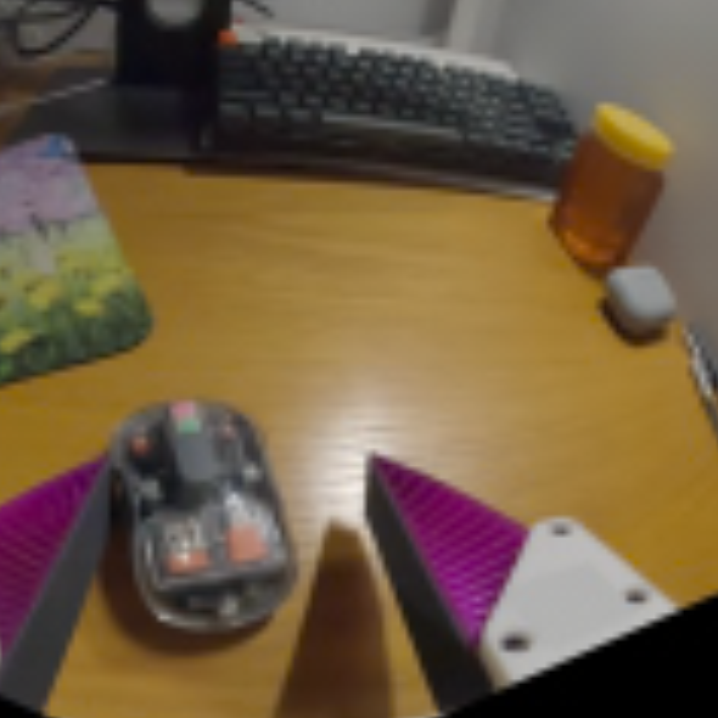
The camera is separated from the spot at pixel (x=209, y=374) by 25cm.
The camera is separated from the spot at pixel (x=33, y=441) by 20cm.
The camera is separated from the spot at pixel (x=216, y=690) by 16cm.
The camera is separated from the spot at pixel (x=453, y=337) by 31cm.
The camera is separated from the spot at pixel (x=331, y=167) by 39cm.
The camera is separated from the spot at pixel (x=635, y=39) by 37cm.
